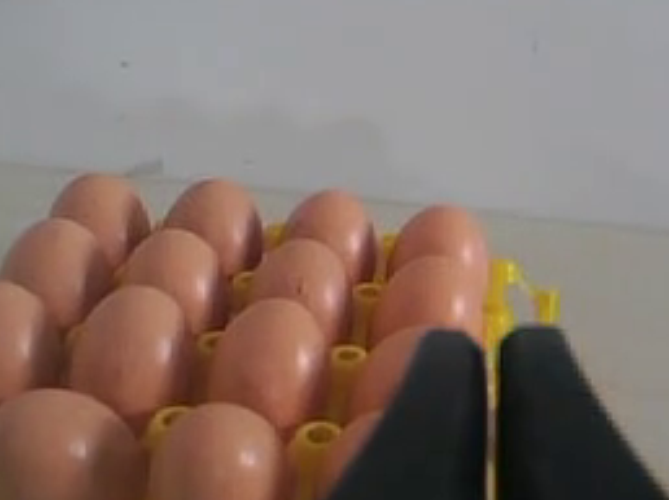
From this vantage point, how far off is the point at [221, 420]?
A: 0.28 meters
B: 0.41 meters
B
Tell which is farther away: the point at [187, 496] or the point at [71, 335].
A: the point at [71, 335]
B: the point at [187, 496]
A
What's the depth of the point at [14, 420] in this frame?
A: 0.24 meters
B: 0.42 meters
C: 0.08 meters
D: 0.14 meters
B
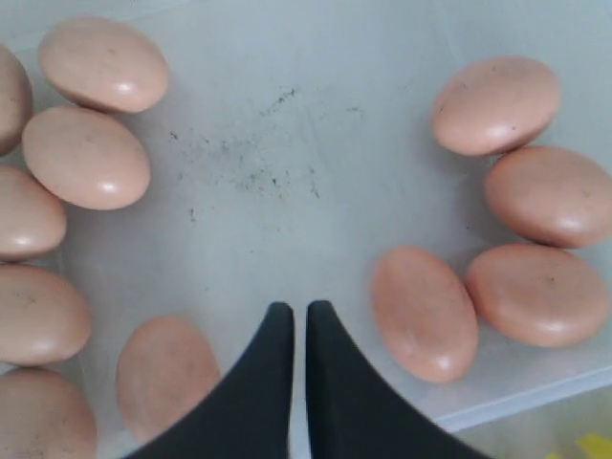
From this vantage point, how far off is the point at [191, 433]?
A: 0.01 meters
B: 0.14 meters
C: 0.07 meters
D: 0.03 meters
C
Tell which is farther away: the point at [47, 195] or the point at [595, 379].
A: the point at [47, 195]
B: the point at [595, 379]
A
What's the depth of the point at [184, 223] in this frame?
A: 0.43 meters
B: 0.24 meters
C: 0.14 meters
D: 0.08 meters
B
